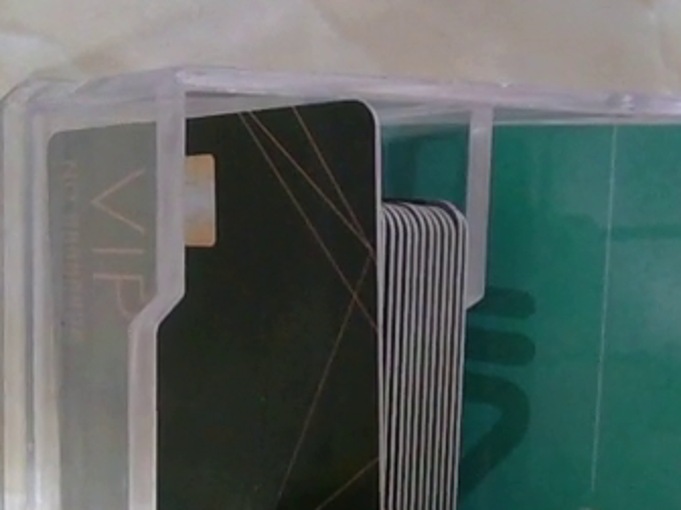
The tray at pixel (570, 104) is how far from the black card at pixel (276, 373) (cm)? 9.2
The surface at (187, 454) is how far from the surface at (469, 49) (cm)? 8.8
The surface at (61, 302) is how far from the surface at (452, 490) (cm)? 6.8
The surface at (288, 239) is how far from the surface at (677, 96) (cm)? 11.0
Compute the depth of the tray at pixel (570, 104) in camera coordinates. (in cm) 15.0
Does the surface at (187, 454) lie farther from the camera than the surface at (61, 302)? no
Depth reading at the black card at pixel (276, 373) (cm)? 8.5
